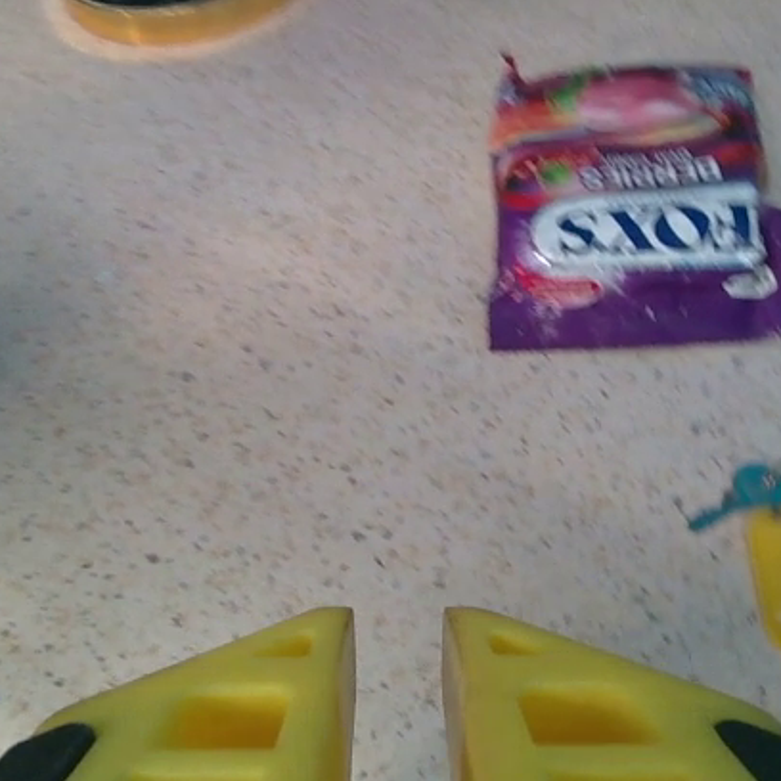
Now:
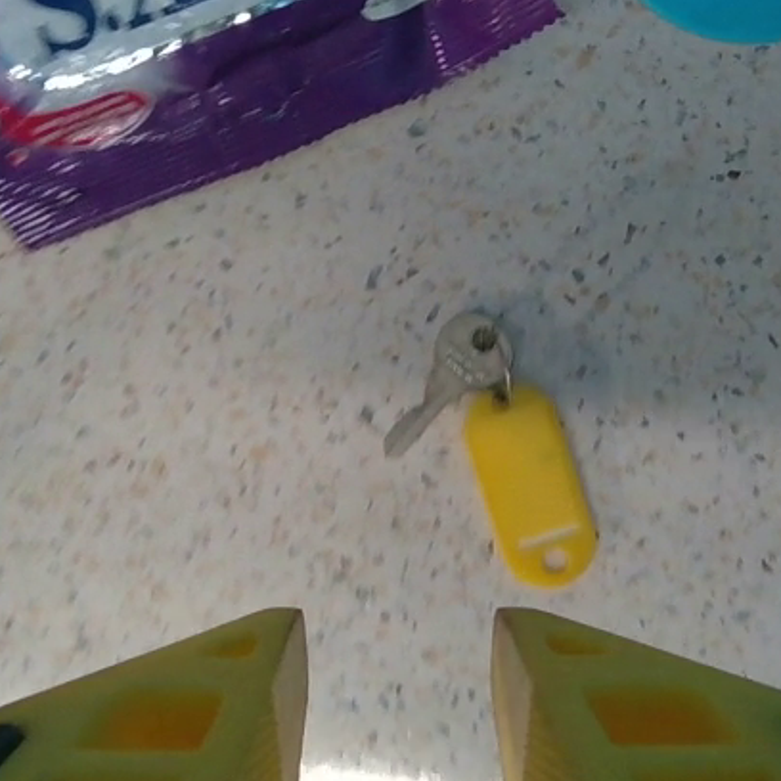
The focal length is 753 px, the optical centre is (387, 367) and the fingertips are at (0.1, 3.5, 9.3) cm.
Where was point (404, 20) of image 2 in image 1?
[743, 300]
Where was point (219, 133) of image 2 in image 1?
[625, 322]
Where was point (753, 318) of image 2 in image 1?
out of view
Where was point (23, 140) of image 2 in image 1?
[525, 290]
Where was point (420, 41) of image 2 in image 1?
[752, 311]
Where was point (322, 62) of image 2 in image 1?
[696, 304]
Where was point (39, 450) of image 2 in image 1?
[454, 457]
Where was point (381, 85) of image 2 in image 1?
[724, 327]
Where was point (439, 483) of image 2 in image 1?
[722, 560]
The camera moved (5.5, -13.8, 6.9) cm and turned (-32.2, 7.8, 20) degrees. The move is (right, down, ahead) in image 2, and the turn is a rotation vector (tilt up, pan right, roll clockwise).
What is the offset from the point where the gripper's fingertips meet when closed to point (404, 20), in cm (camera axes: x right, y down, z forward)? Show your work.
In image 1: (743, 300)
Lens distortion: small
With the camera's turn undone = (743, 300) rotated by (32.2, -7.8, -20) degrees = (569, -323)
Shift in y = -323 - 20 = -343 px
Pixels from centre = -323 - 367 = -690 px
Depth = (focal length · move down - pixels from centre · move ahead) / shift = (753 · (-13.8) - (-690) · 6.9) / (-343) = (-10391.4 - (-4761)) / (-343) = -5630.4 / (-343) = 16.4 cm
Right of the camera = (x - centre x) · depth / focal length = (404 - 387) · 16.4 / 753 = 0.4 cm
Down from the camera = (y - centre y) · depth / focal length = (20 - 367) · 16.4 / 753 = -7.6 cm
Offset = (right, down, depth) - fingertips = (0.4, -7.6, 16.4) - (0.1, 3.5, 9.3) = (0.3, -11.1, 7.1) cm
Between the fingers? no
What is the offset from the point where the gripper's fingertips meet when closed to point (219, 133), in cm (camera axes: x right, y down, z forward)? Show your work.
In image 1: (625, 322)
Lens distortion: small
With the camera's turn undone = (625, 322) rotated by (32.2, -7.8, -20) degrees = (440, -240)
Shift in y = -240 - 133 = -373 px
Pixels from centre = -240 - 367 = -607 px
Depth = (focal length · move down - pixels from centre · move ahead) / shift = (753 · (-13.8) - (-607) · 6.9) / (-373) = (-10391.4 - (-4188.3)) / (-373) = -6203.1 / (-373) = 16.6 cm
Right of the camera = (x - centre x) · depth / focal length = (219 - 387) · 16.6 / 753 = -3.7 cm
Down from the camera = (y - centre y) · depth / focal length = (133 - 367) · 16.6 / 753 = -5.2 cm
Offset = (right, down, depth) - fingertips = (-3.7, -5.2, 16.6) - (0.1, 3.5, 9.3) = (-3.8, -8.7, 7.3) cm
Between the fingers? no
